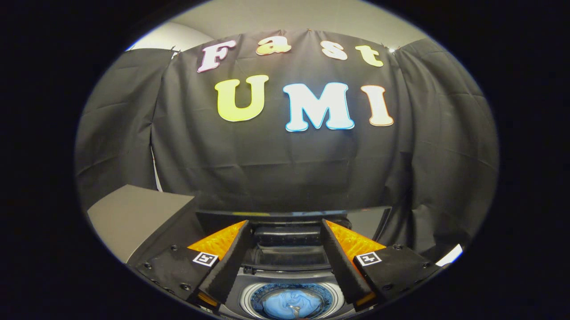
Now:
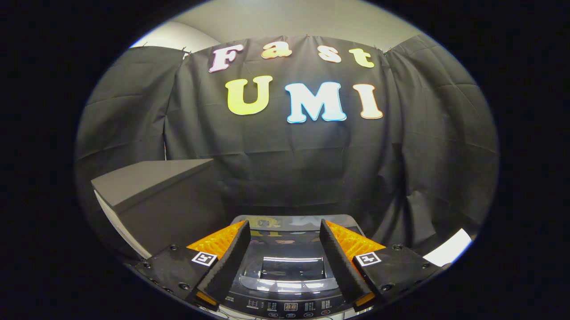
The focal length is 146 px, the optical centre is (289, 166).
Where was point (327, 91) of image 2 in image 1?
[332, 93]
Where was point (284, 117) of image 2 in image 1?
[282, 124]
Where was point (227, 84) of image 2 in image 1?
[217, 86]
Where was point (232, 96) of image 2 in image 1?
[223, 100]
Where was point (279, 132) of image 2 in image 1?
[277, 141]
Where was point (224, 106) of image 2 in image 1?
[214, 112]
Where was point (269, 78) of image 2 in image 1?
[265, 78]
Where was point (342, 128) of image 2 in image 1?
[348, 137]
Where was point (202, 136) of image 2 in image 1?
[192, 146]
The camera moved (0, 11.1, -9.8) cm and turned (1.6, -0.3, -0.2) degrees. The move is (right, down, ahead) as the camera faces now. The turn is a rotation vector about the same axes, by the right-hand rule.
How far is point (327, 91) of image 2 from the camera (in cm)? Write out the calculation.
Same point in image 1: (332, 93)
Lens distortion: too large to triangulate
Depth by eye ≈ 77.4 cm
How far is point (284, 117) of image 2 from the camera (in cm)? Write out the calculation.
Same point in image 1: (282, 124)
Lens distortion: too large to triangulate
Depth by eye ≈ 83.0 cm
